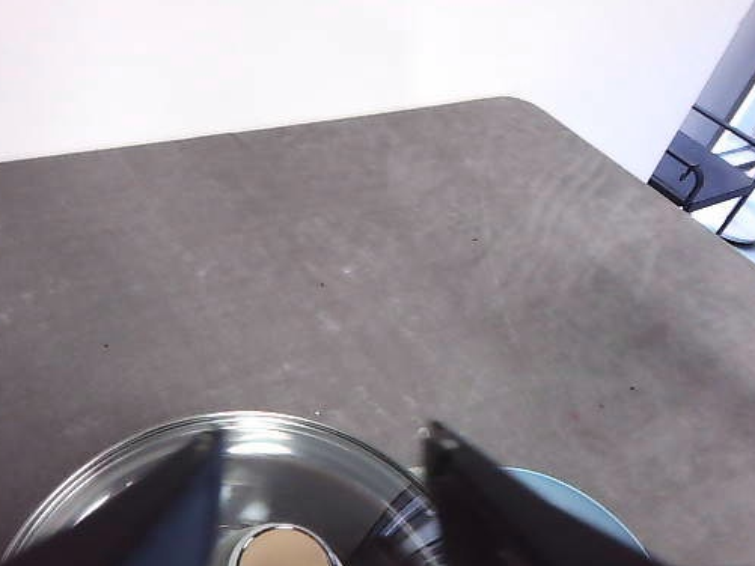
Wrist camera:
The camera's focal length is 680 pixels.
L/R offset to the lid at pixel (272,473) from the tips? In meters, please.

The lateral move that lines the hand up with the lid at pixel (272,473) is 0.032m left.

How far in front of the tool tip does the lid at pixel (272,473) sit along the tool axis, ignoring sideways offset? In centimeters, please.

The axial distance from the jaws to the lid at pixel (272,473) is 22.8cm.

